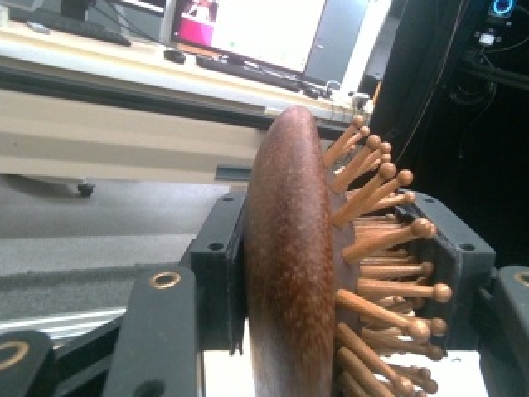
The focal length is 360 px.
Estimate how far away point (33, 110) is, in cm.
104.9
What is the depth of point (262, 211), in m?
0.079
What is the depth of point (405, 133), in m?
1.308
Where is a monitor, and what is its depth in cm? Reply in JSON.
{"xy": [257, 30], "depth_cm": 153.9}
